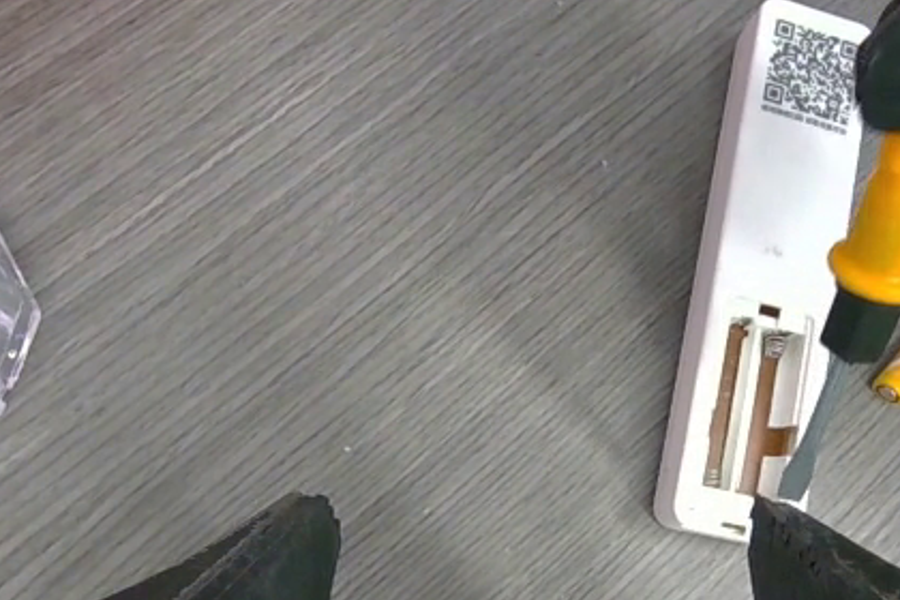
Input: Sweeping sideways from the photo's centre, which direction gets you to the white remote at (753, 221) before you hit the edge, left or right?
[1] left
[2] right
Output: [2] right
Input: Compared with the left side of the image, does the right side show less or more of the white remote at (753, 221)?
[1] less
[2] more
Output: [2] more
